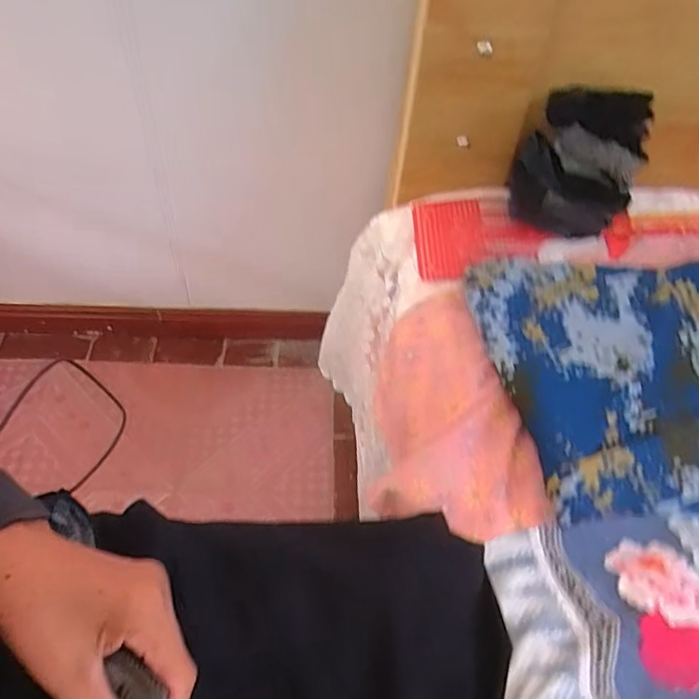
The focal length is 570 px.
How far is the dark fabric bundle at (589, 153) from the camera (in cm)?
70.3
